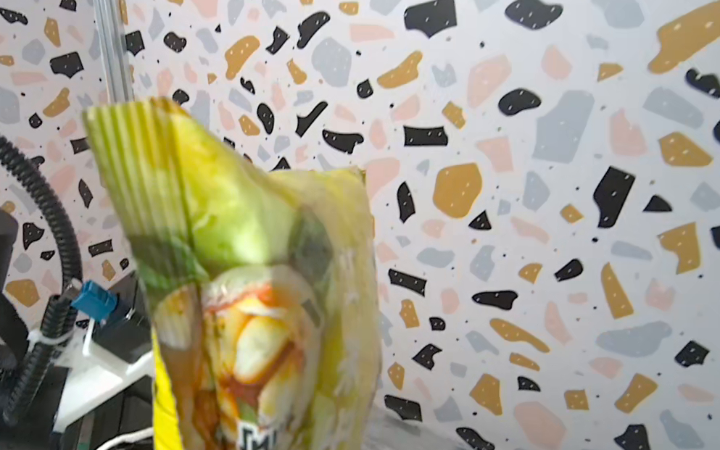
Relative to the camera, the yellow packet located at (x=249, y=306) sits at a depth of 0.078 metres.
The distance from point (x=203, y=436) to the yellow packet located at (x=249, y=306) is 0.022 metres.
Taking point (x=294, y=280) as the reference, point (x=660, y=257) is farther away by 0.481 metres.
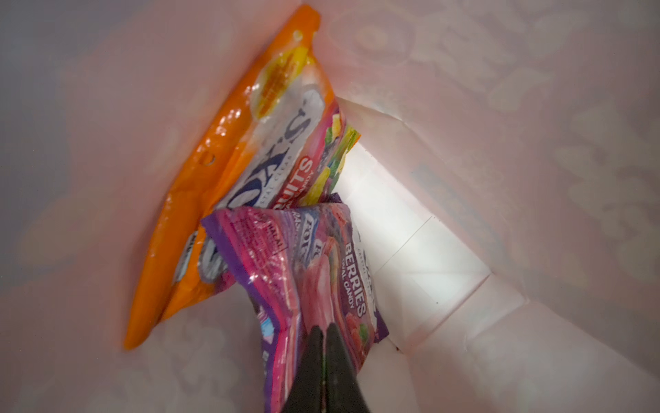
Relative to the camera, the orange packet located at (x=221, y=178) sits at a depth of 0.099 metres.
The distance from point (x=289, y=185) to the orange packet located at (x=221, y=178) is 0.045 metres.
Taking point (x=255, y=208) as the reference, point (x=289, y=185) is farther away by 0.022 metres.
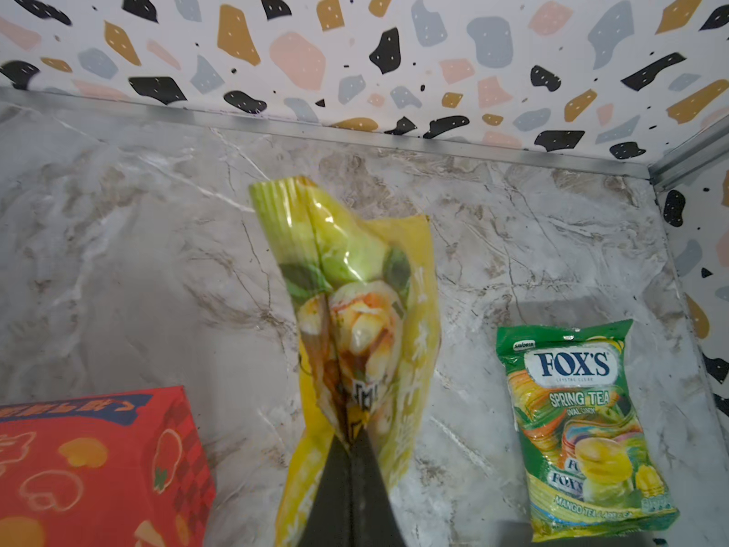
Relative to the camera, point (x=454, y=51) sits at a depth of 0.306 metres.
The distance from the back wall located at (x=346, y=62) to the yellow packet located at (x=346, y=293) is 0.319 metres.
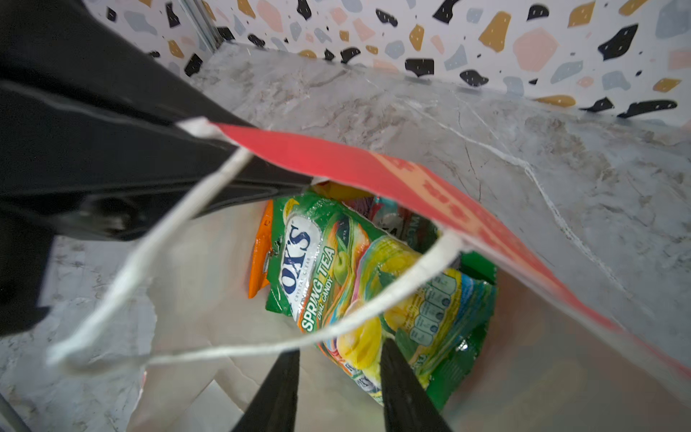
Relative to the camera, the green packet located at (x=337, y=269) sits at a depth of 0.173 metres.
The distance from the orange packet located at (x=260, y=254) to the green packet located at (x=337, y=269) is 0.089 metres.
